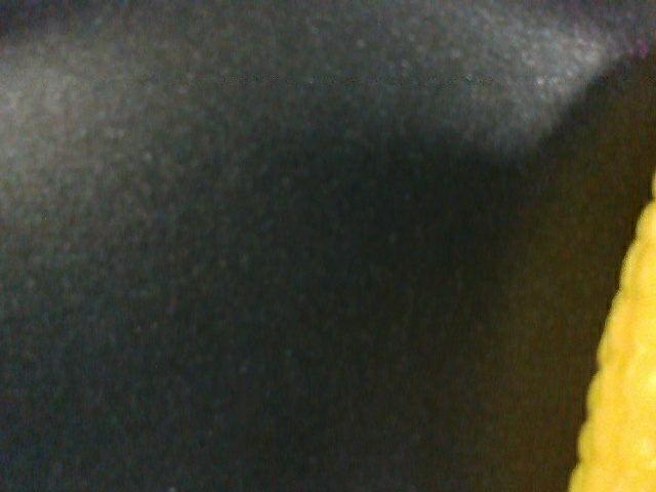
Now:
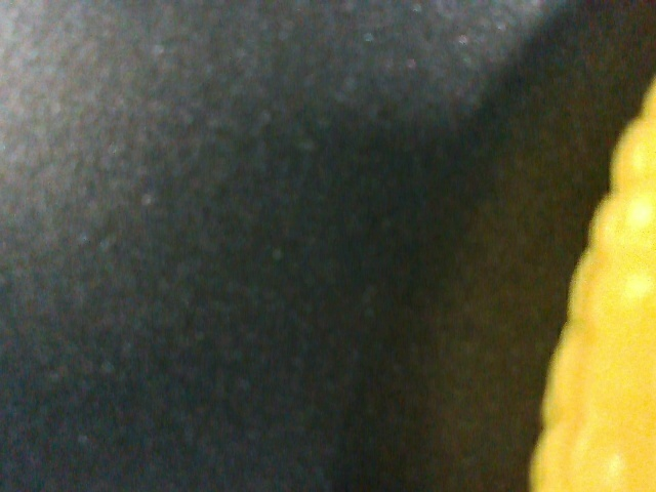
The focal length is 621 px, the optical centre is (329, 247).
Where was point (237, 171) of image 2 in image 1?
[364, 174]
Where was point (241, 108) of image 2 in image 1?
[369, 127]
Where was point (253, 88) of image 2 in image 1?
[379, 112]
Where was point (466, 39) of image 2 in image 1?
[543, 81]
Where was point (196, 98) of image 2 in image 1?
[336, 119]
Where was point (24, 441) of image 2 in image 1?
[197, 371]
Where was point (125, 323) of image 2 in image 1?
[276, 285]
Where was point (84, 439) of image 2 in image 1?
[243, 370]
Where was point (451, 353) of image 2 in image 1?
[521, 317]
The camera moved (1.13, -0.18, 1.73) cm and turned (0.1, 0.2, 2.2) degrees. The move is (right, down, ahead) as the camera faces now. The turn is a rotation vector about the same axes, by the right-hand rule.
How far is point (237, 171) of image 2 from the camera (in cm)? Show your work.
In image 1: (364, 174)
Lens distortion: small
Corrected for the turn = (364, 174) rotated by (-0.1, -0.2, -2.2) degrees = (359, 174)
Disparity in x = 359 - 237 = 122 px
Pixels from centre = 359 - 329 = 30 px
Depth = (focal length * move right - pixels from centre * move ahead) / disparity = (621 * 1.13 - 30 * 1.73) / 122 = (701.73 - 51.9) / 122 = 649.83 / 122 = 5.3 cm
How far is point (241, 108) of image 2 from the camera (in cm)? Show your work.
In image 1: (369, 127)
Lens distortion: small
Corrected for the turn = (369, 127) rotated by (-0.1, -0.2, -2.2) degrees = (362, 127)
Disparity in x = 362 - 241 = 121 px
Pixels from centre = 362 - 329 = 33 px
Depth = (focal length * move right - pixels from centre * move ahead) / disparity = (621 * 1.13 - 33 * 1.73) / 121 = (701.73 - 57.09) / 121 = 644.64 / 121 = 5.3 cm
